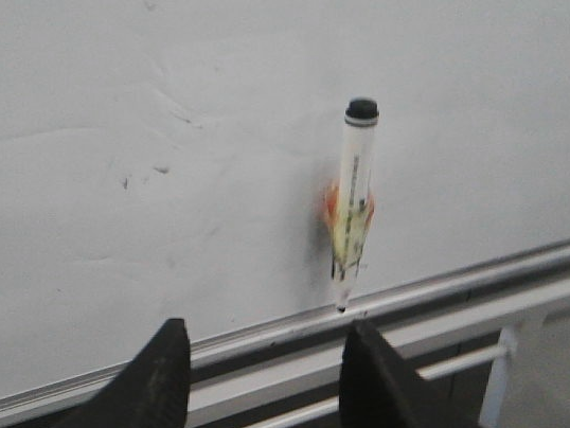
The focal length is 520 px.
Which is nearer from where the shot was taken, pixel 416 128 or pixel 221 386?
pixel 416 128

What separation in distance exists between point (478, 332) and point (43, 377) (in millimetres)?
296

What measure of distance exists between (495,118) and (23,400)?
304 millimetres

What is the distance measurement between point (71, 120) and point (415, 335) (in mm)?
271

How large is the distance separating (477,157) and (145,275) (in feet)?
0.648

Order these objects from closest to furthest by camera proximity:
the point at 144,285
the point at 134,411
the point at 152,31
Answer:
the point at 134,411 < the point at 152,31 < the point at 144,285

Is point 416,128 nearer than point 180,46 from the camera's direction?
No

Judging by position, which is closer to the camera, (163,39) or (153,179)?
(163,39)

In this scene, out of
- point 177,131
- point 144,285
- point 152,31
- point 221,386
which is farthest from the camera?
point 221,386

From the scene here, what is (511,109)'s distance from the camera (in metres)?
0.294

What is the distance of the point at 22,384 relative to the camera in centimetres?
28.4

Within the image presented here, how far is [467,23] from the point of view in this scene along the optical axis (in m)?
0.256

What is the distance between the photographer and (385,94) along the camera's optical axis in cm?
26.2

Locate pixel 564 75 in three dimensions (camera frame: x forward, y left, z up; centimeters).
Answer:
(29.5, -15.4, 7.6)

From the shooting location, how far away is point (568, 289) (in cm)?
41.1

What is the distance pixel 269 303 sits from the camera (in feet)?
1.027

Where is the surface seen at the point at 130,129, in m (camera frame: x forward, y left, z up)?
(0.228, 0.068, 0.037)

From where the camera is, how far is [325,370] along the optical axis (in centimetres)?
35.6

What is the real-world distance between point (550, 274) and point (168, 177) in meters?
0.314

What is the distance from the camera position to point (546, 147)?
32.1cm

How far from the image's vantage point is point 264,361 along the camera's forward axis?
13.87 inches

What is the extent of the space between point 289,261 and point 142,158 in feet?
0.352

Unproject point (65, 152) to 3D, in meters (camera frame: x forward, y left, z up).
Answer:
(0.224, 0.095, 0.027)
